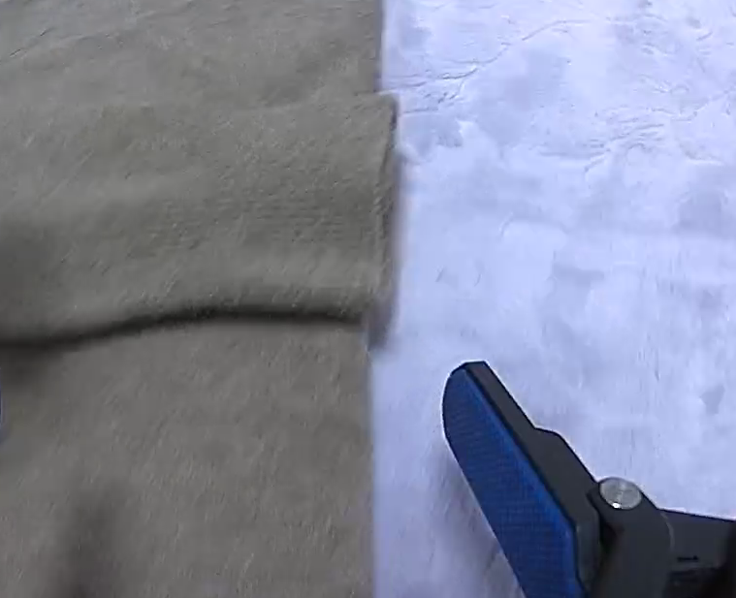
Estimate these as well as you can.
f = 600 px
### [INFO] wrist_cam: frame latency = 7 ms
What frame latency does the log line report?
7 ms

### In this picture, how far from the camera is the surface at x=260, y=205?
17.8 centimeters.

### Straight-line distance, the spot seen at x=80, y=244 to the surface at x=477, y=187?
About 13.5 centimeters apart.

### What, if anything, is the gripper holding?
The gripper isn't holding anything.

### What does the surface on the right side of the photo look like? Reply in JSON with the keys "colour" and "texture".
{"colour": "pale lilac-white", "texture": "creased and mottled"}

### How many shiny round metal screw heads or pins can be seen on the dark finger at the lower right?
There is one shiny round metal piece.

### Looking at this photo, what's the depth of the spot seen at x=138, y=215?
Around 18.3 centimeters.

